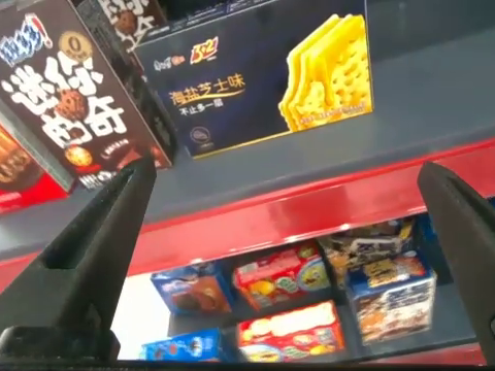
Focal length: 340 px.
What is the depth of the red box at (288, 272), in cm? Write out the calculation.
Physical size ≈ 15.9 cm
Endpoints: (239, 289), (322, 262)
Size in the image = √((322 − 239)² + (289 − 262)²) = 87 px
Depth = focal length × physical size / size in the image = 340 × 15.9 / 87 = 62.1 cm
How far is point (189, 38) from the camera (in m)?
0.24
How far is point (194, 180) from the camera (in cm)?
29.3
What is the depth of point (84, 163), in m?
0.31
